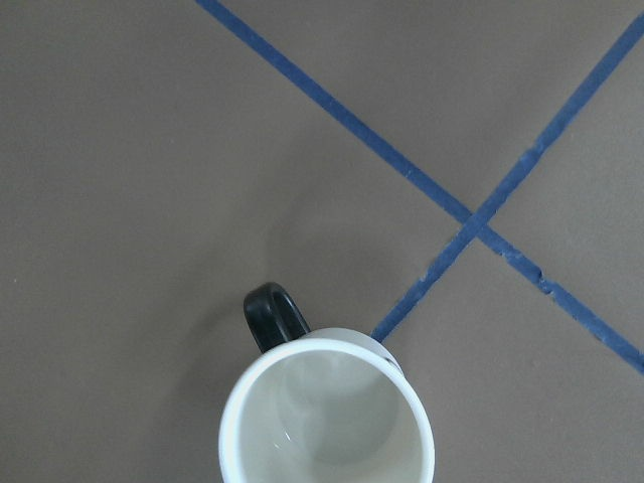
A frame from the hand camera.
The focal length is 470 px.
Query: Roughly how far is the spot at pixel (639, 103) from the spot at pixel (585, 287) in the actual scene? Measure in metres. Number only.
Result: 0.117
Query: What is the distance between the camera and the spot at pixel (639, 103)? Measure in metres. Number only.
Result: 0.283
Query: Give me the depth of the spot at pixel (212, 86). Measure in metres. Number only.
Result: 0.316
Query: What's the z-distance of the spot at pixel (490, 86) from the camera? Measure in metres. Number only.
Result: 0.295
